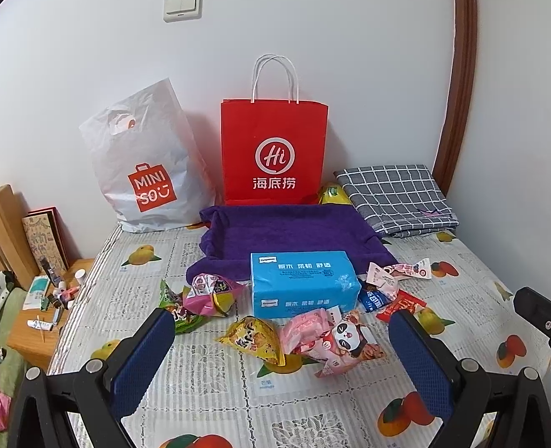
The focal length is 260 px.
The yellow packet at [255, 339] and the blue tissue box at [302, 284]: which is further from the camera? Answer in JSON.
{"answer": "blue tissue box"}
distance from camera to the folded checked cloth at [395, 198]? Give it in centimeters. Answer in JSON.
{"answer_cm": 64.5}
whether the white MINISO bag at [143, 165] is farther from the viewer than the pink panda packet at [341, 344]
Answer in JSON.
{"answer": true}
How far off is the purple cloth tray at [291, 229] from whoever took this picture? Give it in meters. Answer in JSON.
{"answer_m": 0.564}
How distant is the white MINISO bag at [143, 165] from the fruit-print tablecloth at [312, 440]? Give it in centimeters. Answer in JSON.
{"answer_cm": 53.1}
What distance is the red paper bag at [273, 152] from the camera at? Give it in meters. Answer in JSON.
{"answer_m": 0.535}
